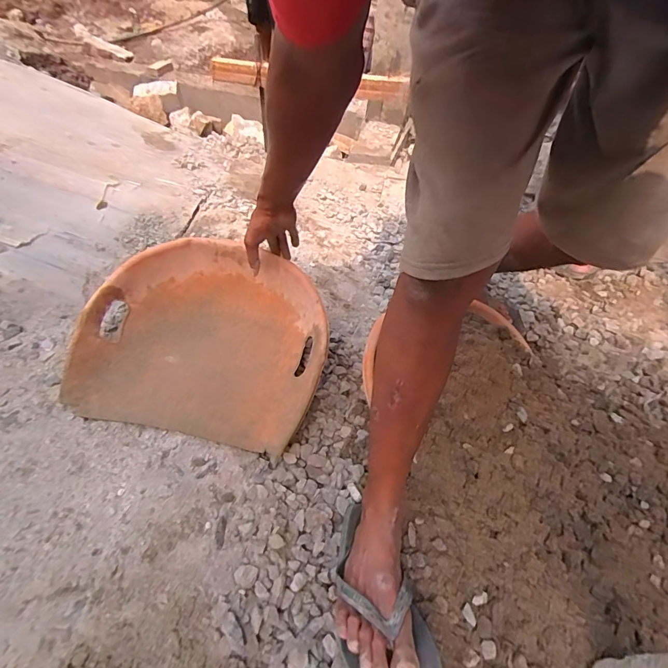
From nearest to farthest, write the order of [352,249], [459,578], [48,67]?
[459,578] → [352,249] → [48,67]

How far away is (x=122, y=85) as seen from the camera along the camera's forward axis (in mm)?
1827

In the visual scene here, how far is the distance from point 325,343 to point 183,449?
0.285 m

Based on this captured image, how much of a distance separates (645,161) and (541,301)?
1.887ft

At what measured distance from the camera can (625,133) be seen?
43.8 centimetres

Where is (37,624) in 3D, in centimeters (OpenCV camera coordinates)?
(-32.0, 31.3, 43.3)

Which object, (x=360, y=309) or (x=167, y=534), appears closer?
(x=167, y=534)

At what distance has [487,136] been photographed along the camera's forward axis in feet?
1.152

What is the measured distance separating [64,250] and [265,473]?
69.5 centimetres

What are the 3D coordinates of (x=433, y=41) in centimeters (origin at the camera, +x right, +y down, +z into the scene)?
(9.2, -27.0, 37.0)

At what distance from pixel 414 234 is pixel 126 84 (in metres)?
2.054

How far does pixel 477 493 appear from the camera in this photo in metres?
0.670

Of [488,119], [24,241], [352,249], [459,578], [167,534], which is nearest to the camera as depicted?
[488,119]

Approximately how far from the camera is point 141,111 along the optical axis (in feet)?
5.656

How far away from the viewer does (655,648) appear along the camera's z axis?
579 mm

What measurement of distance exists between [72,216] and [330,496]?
87.0 centimetres

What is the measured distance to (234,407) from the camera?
68.0 centimetres

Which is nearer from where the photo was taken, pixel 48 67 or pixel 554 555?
pixel 554 555

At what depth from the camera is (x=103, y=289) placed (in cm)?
72.2

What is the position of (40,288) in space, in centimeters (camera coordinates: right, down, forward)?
(-60.8, -9.5, 83.0)

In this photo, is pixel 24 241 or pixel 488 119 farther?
pixel 24 241

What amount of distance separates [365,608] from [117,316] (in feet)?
2.249

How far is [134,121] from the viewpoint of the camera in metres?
1.420
